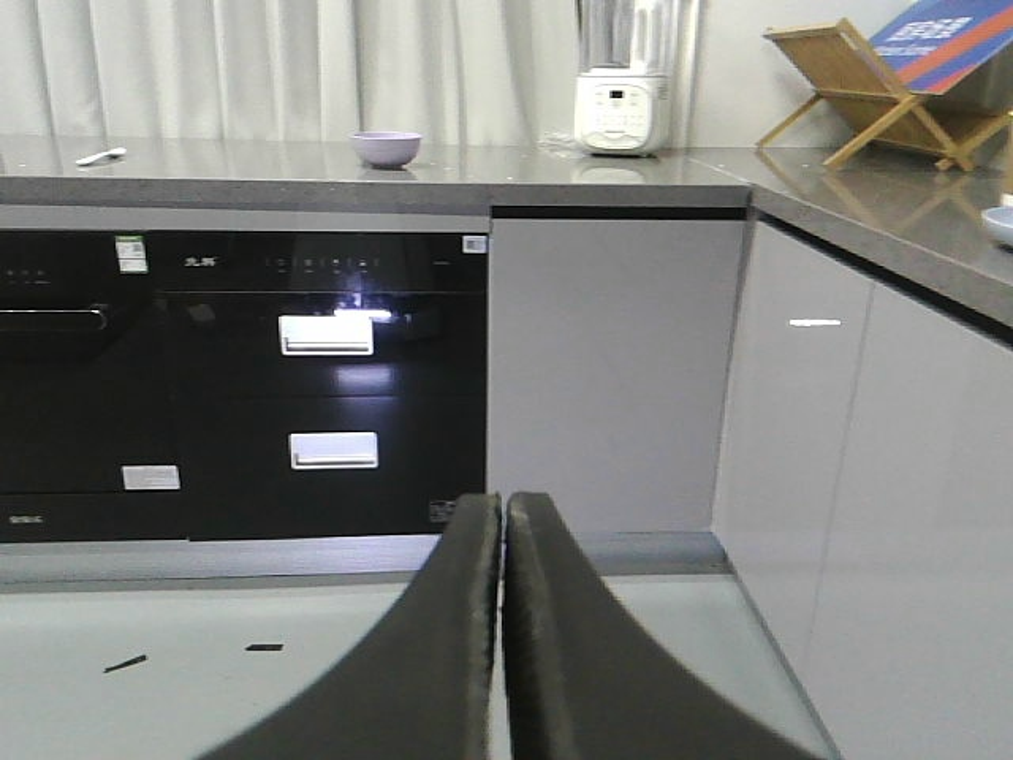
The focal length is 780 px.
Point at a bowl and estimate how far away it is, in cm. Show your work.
Pixel: (382, 149)
Opposite edges: (355, 149), (417, 149)
Apparent size = 417 - 355 = 62 px
Actual size ≈ 11.1 cm
Depth = focal length * actual size / apparent size = 780 * 11.1 / 62 = 139.6 cm
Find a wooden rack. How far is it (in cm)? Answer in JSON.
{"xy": [839, 62], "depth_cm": 157.8}
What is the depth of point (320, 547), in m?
1.531
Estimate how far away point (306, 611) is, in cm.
150.3
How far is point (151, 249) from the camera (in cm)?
128.2
